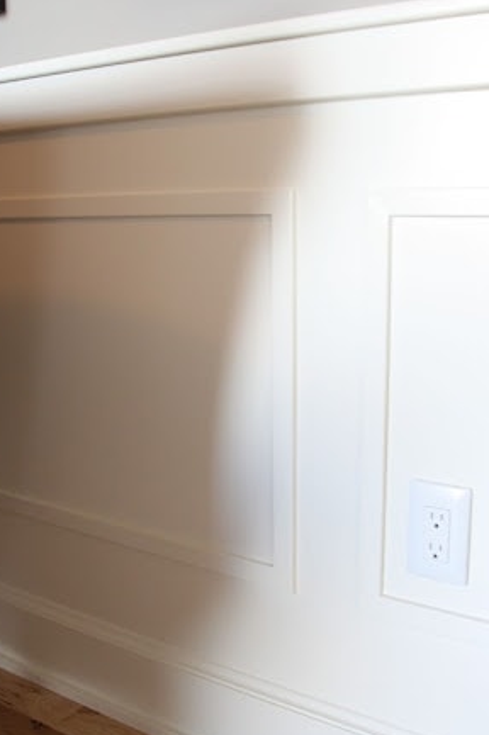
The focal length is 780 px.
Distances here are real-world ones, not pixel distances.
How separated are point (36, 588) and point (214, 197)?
63 cm

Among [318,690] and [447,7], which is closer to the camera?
[447,7]

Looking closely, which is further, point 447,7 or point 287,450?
point 287,450

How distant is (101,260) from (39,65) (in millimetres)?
240

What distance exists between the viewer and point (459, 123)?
0.68 meters

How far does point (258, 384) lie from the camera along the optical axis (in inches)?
33.3

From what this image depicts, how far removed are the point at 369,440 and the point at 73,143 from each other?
0.52 meters

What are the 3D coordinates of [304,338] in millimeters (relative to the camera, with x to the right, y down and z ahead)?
(62, -30, 800)

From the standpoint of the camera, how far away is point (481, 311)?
0.70 metres

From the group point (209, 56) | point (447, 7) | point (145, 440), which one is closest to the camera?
point (447, 7)

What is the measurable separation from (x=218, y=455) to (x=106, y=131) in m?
0.40

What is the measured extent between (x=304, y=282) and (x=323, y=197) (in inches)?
3.4

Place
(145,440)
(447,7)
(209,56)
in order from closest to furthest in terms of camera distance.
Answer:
(447,7) < (209,56) < (145,440)

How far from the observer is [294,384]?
81 cm

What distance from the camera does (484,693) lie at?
746mm

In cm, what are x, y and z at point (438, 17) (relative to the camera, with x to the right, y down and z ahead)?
(17, -31, 67)

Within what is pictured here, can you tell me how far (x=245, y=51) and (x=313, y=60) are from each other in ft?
0.25

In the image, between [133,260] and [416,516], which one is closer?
[416,516]

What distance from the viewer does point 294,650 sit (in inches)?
34.3

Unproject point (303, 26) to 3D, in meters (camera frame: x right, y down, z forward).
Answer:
(0.06, -0.33, 0.74)

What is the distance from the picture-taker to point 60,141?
3.19 ft

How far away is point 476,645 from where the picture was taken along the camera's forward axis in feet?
2.43

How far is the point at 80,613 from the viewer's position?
3.50 feet
